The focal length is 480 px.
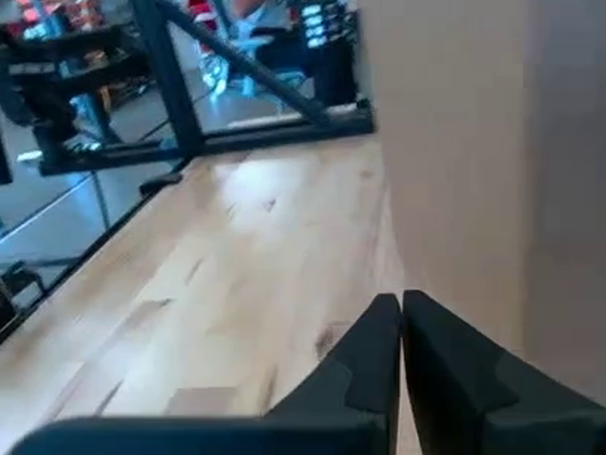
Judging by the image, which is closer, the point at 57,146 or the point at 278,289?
the point at 278,289

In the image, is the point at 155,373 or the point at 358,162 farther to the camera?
the point at 358,162

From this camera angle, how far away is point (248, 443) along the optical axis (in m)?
0.03

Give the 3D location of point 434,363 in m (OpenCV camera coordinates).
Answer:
(0.020, 0.021, 0.073)

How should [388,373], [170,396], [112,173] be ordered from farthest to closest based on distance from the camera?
1. [112,173]
2. [170,396]
3. [388,373]

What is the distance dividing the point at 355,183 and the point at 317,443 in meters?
0.55

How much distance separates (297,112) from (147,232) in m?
0.29

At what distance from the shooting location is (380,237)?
0.45m

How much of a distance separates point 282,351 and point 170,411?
0.262ft

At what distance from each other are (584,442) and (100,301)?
473 millimetres

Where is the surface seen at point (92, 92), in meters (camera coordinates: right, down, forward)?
(-0.350, -0.225, 0.853)

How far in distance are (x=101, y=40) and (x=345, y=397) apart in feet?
2.90

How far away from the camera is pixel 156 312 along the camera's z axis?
41.8cm

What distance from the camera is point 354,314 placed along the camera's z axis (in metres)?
0.35

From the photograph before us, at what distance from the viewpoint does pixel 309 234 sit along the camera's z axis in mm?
484

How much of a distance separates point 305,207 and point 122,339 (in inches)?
9.25

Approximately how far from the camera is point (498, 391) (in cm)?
6.0

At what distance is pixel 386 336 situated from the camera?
79 millimetres

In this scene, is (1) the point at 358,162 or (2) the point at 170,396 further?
(1) the point at 358,162

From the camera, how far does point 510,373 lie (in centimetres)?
6.5

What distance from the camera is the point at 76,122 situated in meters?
0.83

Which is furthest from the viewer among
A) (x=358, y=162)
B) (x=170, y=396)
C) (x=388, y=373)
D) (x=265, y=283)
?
(x=358, y=162)

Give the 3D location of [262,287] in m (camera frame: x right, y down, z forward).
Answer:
(-0.033, 0.051, 0.416)
